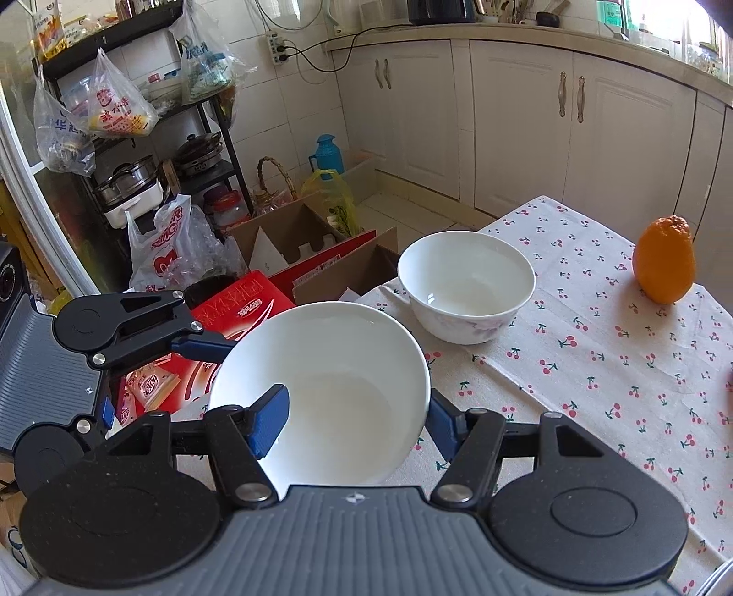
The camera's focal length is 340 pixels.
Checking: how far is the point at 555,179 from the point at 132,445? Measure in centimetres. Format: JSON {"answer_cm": 117.0}
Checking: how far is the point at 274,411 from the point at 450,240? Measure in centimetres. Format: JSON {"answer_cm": 23.6}
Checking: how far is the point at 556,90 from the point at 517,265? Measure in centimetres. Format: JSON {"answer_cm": 86.4}
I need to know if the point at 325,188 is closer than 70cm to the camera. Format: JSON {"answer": false}
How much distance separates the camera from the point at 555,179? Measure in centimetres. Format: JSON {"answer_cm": 88.9}
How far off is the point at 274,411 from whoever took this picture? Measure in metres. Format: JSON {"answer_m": 0.120}
